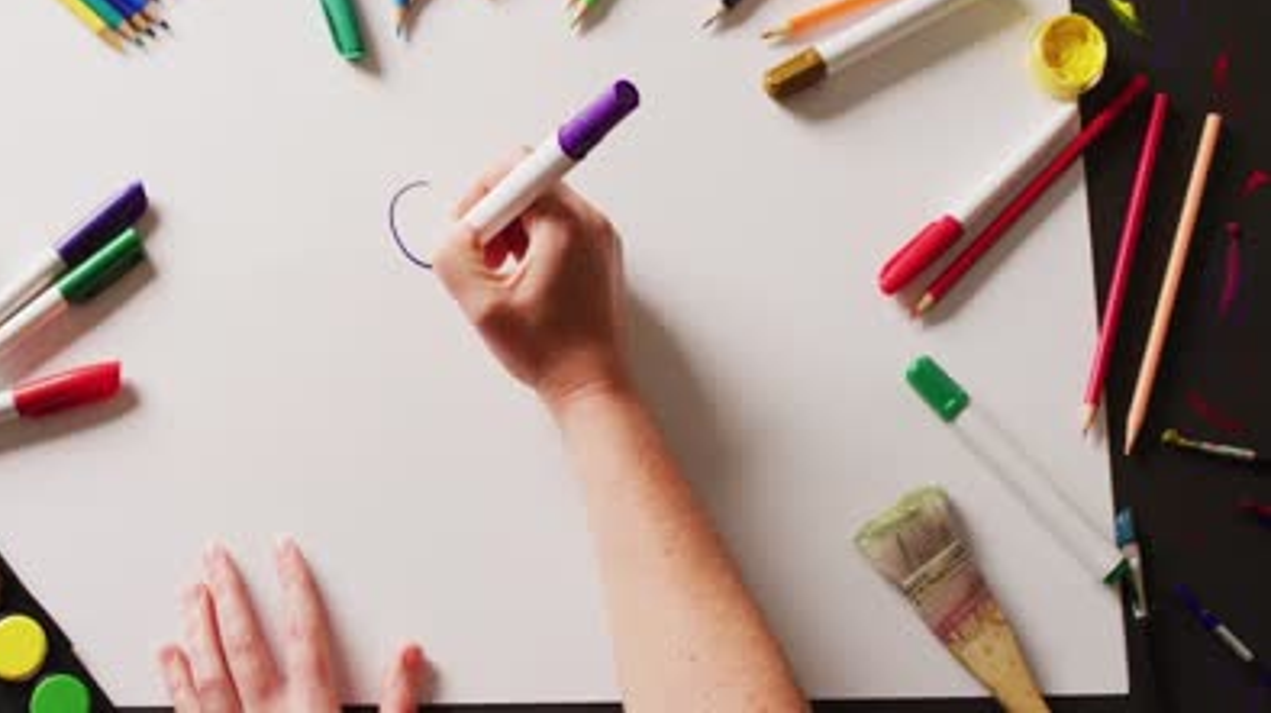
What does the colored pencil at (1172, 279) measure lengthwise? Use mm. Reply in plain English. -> Looks like 173 mm.
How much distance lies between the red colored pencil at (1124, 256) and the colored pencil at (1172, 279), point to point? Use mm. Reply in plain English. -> My estimate is 26 mm.
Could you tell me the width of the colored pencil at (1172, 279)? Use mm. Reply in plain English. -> Roughly 7 mm.
